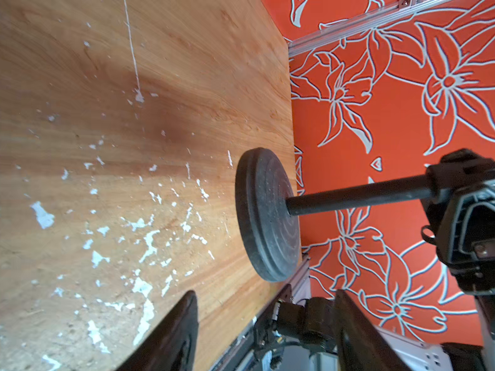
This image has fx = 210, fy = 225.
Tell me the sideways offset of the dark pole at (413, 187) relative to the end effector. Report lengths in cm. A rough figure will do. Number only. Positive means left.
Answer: -11
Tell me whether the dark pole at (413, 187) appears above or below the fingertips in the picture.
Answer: above
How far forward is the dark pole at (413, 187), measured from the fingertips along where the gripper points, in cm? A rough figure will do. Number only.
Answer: 7
